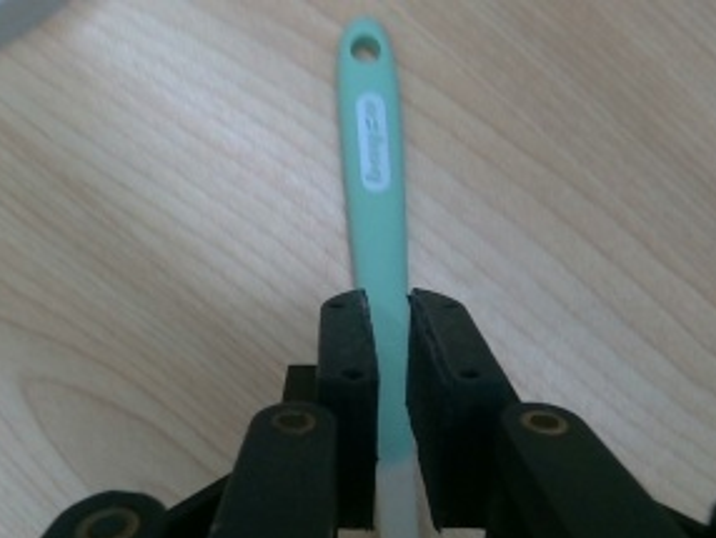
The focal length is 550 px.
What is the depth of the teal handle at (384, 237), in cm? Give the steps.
Actual size ≈ 1.3 cm
Endpoints: (351, 241), (404, 236)
Apparent size = √((404 - 351)² + (241 - 236)²) = 53 px
Depth = focal length · actual size / apparent size = 550 · 1.3 / 53 = 13.5 cm
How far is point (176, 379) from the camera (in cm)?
13.6
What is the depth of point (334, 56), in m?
0.142
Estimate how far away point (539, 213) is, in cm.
14.1
